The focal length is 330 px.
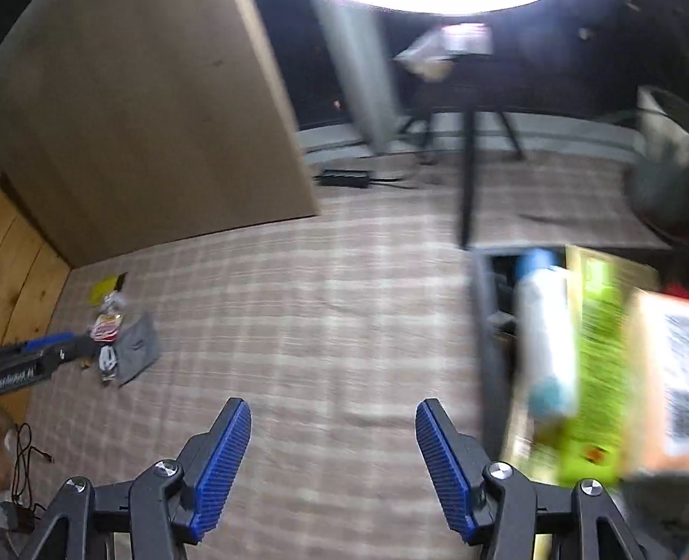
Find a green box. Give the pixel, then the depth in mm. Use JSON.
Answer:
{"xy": [598, 365], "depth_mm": 147}

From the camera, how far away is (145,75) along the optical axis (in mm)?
244

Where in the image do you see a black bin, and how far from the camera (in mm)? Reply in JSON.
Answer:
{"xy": [491, 322], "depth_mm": 215}

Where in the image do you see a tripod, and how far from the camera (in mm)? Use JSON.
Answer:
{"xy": [467, 178], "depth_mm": 271}

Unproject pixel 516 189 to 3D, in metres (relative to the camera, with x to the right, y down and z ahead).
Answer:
(0.192, -0.105, 0.324)

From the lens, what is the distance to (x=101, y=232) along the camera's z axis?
1.312 feet

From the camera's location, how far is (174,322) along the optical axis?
33.5cm

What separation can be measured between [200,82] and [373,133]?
0.693 feet

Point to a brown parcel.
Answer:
(678, 376)

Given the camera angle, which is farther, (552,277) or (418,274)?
(418,274)

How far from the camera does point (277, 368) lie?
0.919 ft

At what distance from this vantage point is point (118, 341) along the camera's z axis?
13.43 inches

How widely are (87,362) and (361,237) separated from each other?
1.293 ft

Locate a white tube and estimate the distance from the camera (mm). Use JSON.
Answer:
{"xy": [544, 338], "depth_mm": 174}

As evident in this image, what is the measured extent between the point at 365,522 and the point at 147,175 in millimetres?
421

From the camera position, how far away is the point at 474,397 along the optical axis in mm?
230

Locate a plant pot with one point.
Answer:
[673, 178]

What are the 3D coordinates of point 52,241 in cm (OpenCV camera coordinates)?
(-52.0, -8.6, 41.8)

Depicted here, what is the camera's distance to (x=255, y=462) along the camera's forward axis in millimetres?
238

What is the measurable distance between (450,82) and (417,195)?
5.26 inches

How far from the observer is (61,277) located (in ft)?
1.479

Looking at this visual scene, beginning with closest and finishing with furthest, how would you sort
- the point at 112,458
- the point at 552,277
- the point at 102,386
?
the point at 552,277
the point at 112,458
the point at 102,386

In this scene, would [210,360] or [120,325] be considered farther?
[120,325]
